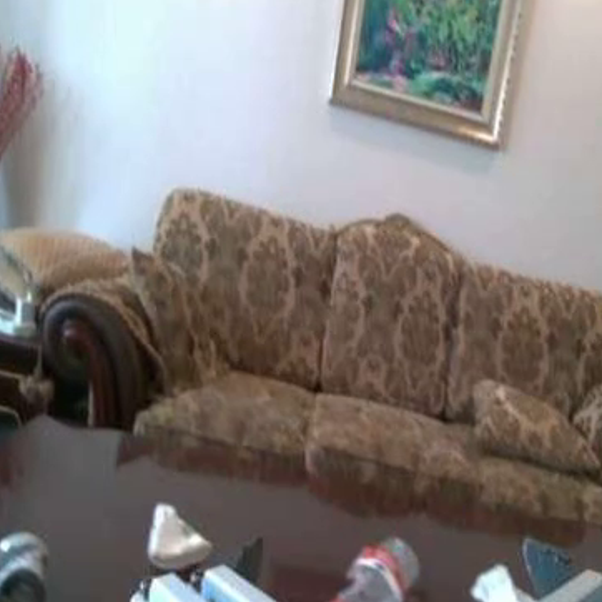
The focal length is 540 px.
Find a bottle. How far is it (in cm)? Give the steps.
Position in the image: (383, 572)
Edge pixels: (350, 567), (403, 599)
Size in the image = sqrt((403 - 350)**2 + (599 - 567)**2) = 62 px
Actual size ~ 9.4 cm
Distance = focal length * actual size / size in the image = 540 * 9.4 / 62 = 81.9 cm
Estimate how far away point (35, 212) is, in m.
2.491
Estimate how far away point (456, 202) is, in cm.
256.4
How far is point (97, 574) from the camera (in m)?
0.804
